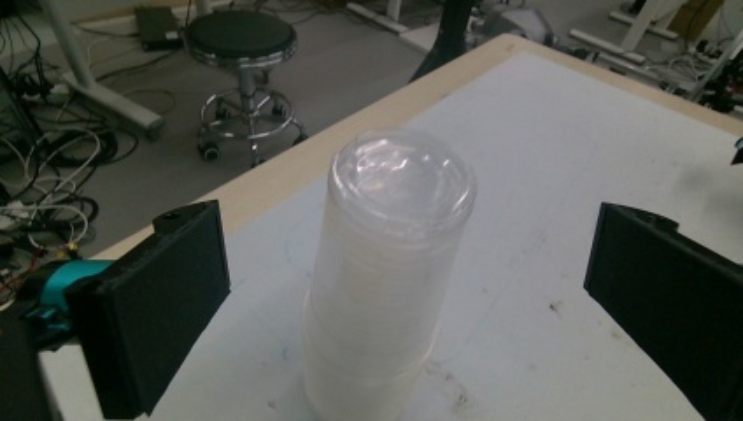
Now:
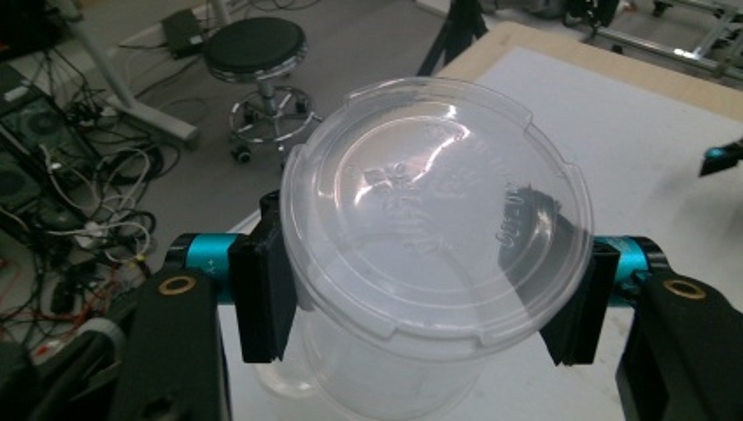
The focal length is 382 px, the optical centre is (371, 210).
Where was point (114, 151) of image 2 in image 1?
[60, 129]
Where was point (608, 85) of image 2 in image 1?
[615, 91]
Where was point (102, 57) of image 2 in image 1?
[67, 31]
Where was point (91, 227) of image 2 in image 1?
[16, 206]
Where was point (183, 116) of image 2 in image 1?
[147, 105]
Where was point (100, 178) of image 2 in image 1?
[38, 155]
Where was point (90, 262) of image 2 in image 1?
[5, 246]
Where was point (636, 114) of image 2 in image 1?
[646, 118]
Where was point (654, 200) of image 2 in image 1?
[678, 191]
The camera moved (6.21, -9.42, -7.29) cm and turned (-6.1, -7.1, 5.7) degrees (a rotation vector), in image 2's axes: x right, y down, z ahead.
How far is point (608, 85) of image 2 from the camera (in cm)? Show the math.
In image 1: (615, 91)
Lens distortion: small
With the camera's turn undone = (615, 91) rotated by (6.1, 7.1, -5.7) degrees = (684, 0)
Parallax in y = 0 - 85 = -85 px
Pixels from centre = 0 - 210 = -210 px
Depth = (focal length · move down - pixels from centre · move ahead) / parallax = (382 · (-9.42) - (-210) · (-7.29)) / (-85) = (-3598.44 - 1530.9) / (-85) = -5129.34 / (-85) = 60.3 cm
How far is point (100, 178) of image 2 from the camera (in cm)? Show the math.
In image 1: (38, 155)
Lens distortion: small
With the camera's turn undone = (38, 155) rotated by (6.1, 7.1, -5.7) degrees = (104, 149)
Parallax in y = 149 - 178 = -29 px
Pixels from centre = 149 - 210 = -61 px
Depth = (focal length · move down - pixels from centre · move ahead) / parallax = (382 · (-9.42) - (-61) · (-7.29)) / (-29) = (-3598.44 - 444.69) / (-29) = -4043.13 / (-29) = 139.4 cm
